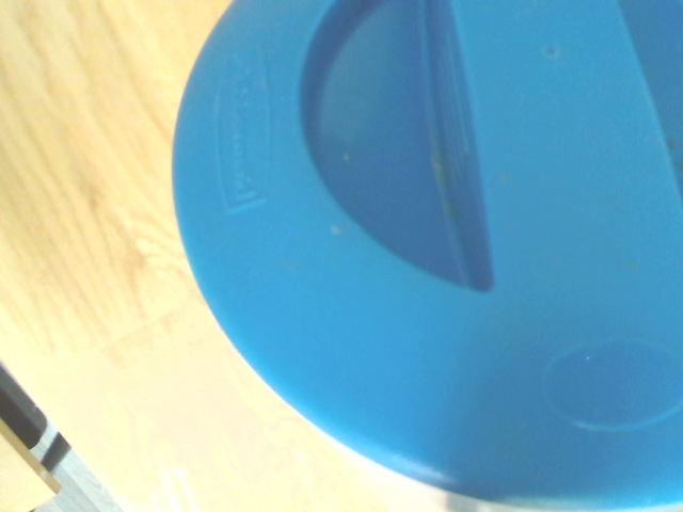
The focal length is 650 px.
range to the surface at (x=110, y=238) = 37 centimetres
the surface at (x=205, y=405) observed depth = 41 centimetres
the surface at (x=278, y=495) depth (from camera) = 43 centimetres
